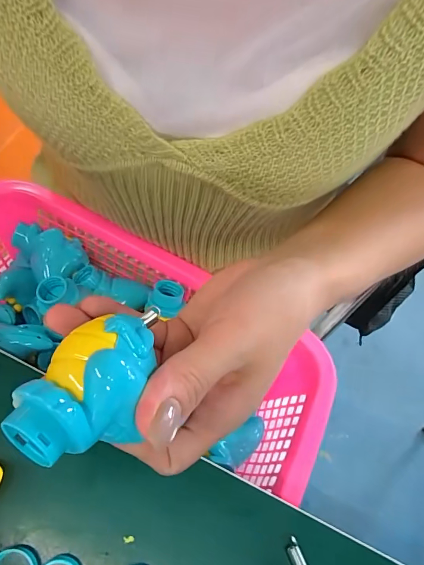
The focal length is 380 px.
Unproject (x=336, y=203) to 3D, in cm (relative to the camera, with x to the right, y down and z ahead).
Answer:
(7.6, -4.7, 26.5)

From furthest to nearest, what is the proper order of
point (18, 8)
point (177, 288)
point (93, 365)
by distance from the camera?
point (177, 288), point (18, 8), point (93, 365)

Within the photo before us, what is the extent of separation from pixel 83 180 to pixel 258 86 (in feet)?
0.843

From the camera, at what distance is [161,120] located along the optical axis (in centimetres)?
18.6

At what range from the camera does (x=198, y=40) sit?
164 millimetres

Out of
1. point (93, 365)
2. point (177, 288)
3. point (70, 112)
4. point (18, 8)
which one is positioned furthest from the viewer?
point (177, 288)

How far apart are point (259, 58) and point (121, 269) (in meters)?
0.236

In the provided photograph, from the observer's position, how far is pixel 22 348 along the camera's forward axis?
0.275 meters

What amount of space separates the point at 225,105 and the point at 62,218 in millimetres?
219

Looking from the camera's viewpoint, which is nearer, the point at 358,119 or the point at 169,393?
the point at 169,393

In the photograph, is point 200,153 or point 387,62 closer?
point 387,62

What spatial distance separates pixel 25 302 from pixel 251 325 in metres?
0.250

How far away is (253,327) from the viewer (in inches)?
6.37

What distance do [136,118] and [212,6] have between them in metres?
0.052

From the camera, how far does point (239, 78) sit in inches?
6.68

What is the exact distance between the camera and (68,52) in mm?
171

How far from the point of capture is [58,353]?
14.2 centimetres

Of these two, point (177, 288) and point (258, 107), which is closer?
point (258, 107)

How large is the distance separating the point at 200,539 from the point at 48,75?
0.874 ft

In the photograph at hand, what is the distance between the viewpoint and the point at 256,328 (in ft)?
0.532

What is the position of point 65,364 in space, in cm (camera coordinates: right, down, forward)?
(-5.7, 3.2, 13.9)

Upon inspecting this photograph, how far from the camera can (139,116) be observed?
186mm

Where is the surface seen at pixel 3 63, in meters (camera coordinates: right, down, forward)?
(-0.096, -0.099, 0.180)
